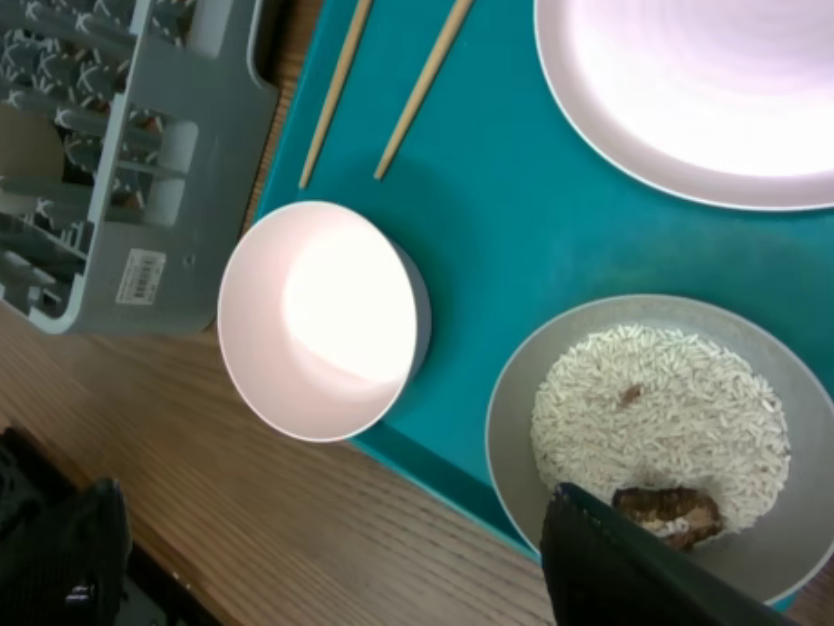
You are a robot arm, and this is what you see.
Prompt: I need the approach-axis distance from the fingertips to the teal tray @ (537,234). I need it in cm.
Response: That'd be 19.8 cm.

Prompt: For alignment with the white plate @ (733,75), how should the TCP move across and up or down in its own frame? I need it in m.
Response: Aligning the claw with the white plate @ (733,75) in the end effector's frame takes 0.162 m to the right and 0.055 m up.

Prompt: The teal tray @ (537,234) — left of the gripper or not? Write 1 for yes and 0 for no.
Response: 0

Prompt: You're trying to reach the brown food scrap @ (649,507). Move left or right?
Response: That's right.

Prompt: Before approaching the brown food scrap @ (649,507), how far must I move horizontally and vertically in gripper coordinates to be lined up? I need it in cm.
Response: The alignment correction needed for the brown food scrap @ (649,507) in the end effector's frame is 12.5 cm to the right and 10.0 cm down.

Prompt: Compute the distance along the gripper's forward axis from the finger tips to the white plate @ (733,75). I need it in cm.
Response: 18.1 cm along the approach axis.

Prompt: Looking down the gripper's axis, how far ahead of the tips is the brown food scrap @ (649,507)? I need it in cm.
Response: The brown food scrap @ (649,507) is 10.5 cm ahead.

